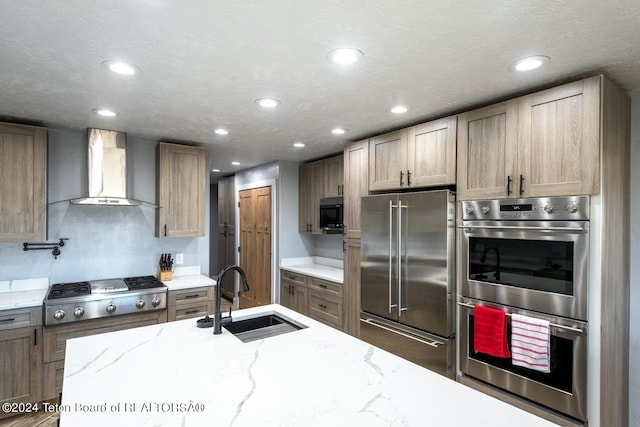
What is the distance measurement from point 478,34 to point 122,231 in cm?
364

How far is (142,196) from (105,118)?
1.07m

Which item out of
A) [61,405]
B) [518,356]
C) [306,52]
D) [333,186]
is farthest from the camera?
[333,186]

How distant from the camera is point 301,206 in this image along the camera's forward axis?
4879mm

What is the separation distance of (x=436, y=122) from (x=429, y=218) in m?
0.77

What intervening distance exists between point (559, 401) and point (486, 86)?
1.94 meters

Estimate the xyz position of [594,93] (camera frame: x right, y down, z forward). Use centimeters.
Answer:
(151, -66, 188)

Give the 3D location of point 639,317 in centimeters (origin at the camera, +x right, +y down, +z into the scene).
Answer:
(207, 67, 221)

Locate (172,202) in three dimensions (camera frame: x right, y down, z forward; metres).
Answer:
(-1.56, -0.12, 3.62)

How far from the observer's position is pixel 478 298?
2406 mm

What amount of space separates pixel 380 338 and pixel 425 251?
0.99 metres

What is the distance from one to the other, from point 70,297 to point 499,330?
3.28 metres

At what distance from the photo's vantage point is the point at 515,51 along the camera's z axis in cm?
168

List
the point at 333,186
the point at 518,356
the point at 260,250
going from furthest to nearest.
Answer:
the point at 260,250, the point at 333,186, the point at 518,356

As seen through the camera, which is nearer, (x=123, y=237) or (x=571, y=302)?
(x=571, y=302)

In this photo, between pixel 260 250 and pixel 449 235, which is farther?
pixel 260 250

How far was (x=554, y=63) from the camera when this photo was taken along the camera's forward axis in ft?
5.93

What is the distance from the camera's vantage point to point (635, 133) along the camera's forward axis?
223 cm

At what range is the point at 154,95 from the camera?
2316mm

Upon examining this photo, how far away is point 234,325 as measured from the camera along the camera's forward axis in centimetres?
218

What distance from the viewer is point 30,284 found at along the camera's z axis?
10.3 ft

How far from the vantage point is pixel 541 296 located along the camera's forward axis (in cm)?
209

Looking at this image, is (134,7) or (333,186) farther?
(333,186)
